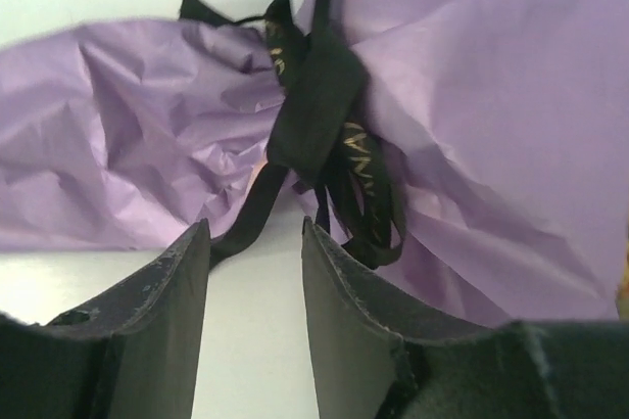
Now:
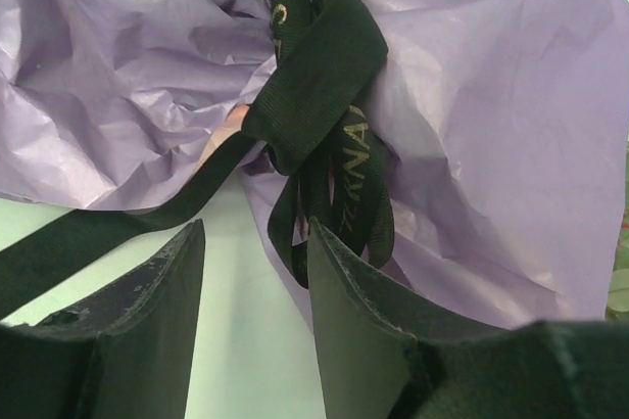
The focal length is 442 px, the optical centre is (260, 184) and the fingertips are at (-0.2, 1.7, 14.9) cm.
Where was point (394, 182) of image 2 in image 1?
[409, 172]
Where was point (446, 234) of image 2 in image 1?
[464, 207]
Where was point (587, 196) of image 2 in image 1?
[592, 144]
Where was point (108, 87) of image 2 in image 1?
[173, 152]
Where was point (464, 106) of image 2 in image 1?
[445, 98]
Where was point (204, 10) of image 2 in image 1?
[227, 77]
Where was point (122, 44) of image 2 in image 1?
[175, 118]
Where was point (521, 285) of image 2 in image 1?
[538, 238]
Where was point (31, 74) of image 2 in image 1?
[117, 157]
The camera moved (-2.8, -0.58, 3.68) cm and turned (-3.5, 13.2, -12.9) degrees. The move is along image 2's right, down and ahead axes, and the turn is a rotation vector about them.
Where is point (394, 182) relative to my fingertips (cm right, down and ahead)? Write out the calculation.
Same point in image 1: (409, 172)
Lens distortion: small
With the camera's turn undone = (409, 172) rotated by (3.5, -13.2, 12.9) degrees = (305, 167)
Disparity in x = 305 - 394 = -89 px
Pixels from centre = 305 - 260 = 45 px
Depth = (focal length * move right - pixels from centre * move ahead) / disparity = (442 * (-2.8) - 45 * 3.68) / (-89) = (-1237.6 - 165.6) / (-89) = -1403.2 / (-89) = 15.8 cm
Right of the camera = (x - centre x) * depth / focal length = (394 - 260) * 15.8 / 442 = 4.8 cm
Down from the camera = (y - centre y) * depth / focal length = (182 - 184) * 15.8 / 442 = -0.1 cm
Offset = (right, down, depth) - fingertips = (4.8, -0.1, 15.8) - (-0.2, 1.7, 14.9) = (5.0, -1.8, 0.9) cm
Between the fingers? no
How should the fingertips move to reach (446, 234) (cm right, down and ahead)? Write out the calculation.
Same point in image 1: (464, 207)
Lens distortion: small
With the camera's turn undone = (464, 207) rotated by (3.5, -13.2, 12.9) degrees = (344, 210)
Disparity in x = 344 - 446 = -102 px
Pixels from centre = 344 - 260 = 84 px
Depth = (focal length * move right - pixels from centre * move ahead) / disparity = (442 * (-2.8) - 84 * 3.68) / (-102) = (-1237.6 - 309.12) / (-102) = -1546.72 / (-102) = 15.2 cm
Right of the camera = (x - centre x) * depth / focal length = (446 - 260) * 15.2 / 442 = 6.4 cm
Down from the camera = (y - centre y) * depth / focal length = (234 - 184) * 15.2 / 442 = 1.7 cm
Offset = (right, down, depth) - fingertips = (6.4, 1.7, 15.2) - (-0.2, 1.7, 14.9) = (6.6, 0.0, 0.3) cm
Between the fingers? no
